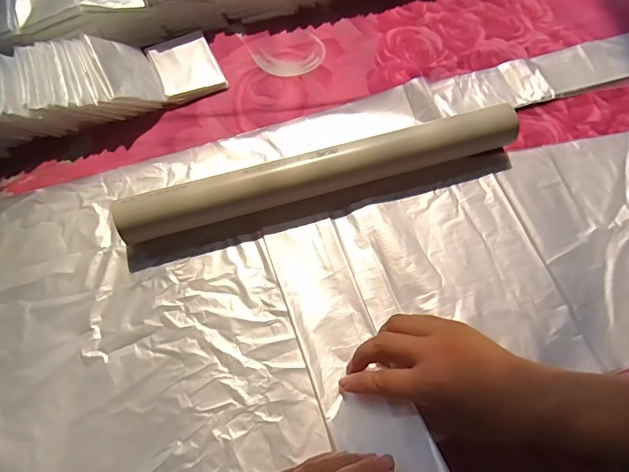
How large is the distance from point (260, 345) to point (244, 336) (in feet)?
0.05

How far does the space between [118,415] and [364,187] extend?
26.9 centimetres

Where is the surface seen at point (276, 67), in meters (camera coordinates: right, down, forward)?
(-0.041, -0.181, 0.456)

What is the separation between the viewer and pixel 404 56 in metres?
0.45

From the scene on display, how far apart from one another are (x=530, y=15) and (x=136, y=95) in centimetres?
43.4

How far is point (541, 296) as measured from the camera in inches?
13.78

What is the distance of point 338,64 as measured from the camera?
17.78 inches

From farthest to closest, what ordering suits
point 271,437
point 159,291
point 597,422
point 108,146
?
point 108,146, point 159,291, point 271,437, point 597,422

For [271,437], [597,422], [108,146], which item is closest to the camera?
[597,422]

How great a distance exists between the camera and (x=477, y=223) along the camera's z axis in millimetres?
378

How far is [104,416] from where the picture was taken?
31.4cm

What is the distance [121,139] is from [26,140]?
86 mm

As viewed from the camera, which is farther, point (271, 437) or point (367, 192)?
point (367, 192)

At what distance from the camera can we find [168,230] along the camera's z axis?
353 millimetres

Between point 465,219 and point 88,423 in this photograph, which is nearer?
point 88,423

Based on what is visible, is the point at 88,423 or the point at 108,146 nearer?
the point at 88,423

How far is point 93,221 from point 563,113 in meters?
0.46

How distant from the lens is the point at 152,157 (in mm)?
407

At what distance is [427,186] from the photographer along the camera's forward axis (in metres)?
0.39

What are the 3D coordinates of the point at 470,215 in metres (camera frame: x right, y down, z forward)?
(0.141, -0.018, 0.381)

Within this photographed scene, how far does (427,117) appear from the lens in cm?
41.7

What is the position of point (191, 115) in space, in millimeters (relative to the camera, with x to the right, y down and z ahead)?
(-124, -122, 427)

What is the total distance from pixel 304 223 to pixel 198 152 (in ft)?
0.41
